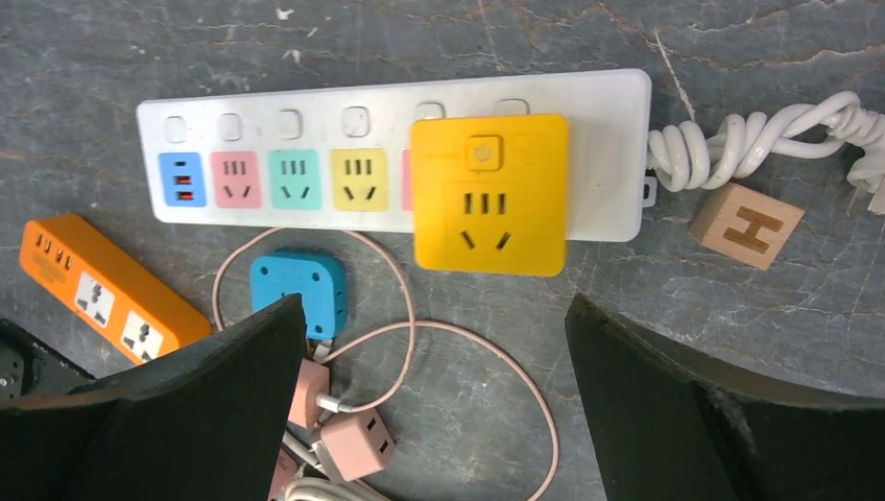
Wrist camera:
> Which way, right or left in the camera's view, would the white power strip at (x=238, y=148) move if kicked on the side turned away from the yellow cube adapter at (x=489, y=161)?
Right
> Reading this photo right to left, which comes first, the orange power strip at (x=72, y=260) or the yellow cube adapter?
The yellow cube adapter
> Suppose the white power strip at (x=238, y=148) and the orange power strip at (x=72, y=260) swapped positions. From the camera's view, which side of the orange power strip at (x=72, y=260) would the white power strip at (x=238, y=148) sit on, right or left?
Left
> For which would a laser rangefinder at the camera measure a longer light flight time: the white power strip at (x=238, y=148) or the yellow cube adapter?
The white power strip
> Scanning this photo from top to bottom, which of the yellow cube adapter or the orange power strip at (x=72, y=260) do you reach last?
The orange power strip
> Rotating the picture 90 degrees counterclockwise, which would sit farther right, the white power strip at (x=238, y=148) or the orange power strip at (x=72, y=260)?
The orange power strip
